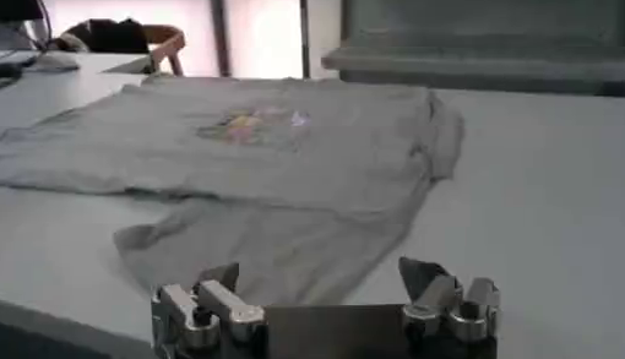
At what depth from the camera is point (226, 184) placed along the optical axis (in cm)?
40.6

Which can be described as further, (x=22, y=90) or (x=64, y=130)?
(x=22, y=90)

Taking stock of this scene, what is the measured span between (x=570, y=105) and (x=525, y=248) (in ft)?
1.310

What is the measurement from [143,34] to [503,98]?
5.892ft

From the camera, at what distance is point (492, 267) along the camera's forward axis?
287 millimetres

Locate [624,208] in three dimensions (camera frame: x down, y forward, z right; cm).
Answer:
(2.6, 34.9, 27.1)

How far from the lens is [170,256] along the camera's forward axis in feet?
1.018

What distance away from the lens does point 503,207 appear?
0.357m

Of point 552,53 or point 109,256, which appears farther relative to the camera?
point 552,53

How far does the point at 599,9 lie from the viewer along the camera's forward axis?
4.268 feet

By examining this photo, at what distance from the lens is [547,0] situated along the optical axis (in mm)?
1335

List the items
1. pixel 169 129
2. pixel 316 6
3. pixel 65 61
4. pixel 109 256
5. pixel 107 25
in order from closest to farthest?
1. pixel 109 256
2. pixel 169 129
3. pixel 65 61
4. pixel 316 6
5. pixel 107 25

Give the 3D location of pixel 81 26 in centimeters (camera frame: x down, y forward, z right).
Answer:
(-70.6, 187.1, -106.9)

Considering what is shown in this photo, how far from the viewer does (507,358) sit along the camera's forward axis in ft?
0.724

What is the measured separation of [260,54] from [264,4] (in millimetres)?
230

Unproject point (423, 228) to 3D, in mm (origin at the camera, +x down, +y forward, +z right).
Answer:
(41, 335, 91)

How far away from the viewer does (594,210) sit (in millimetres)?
348

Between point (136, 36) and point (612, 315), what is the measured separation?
2.102 metres

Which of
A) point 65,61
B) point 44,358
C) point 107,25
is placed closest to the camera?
point 65,61

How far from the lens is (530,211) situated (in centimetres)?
35.0

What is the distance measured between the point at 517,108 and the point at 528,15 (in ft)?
3.264

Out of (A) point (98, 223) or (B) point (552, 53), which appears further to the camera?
(B) point (552, 53)

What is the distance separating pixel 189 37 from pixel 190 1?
0.174 metres
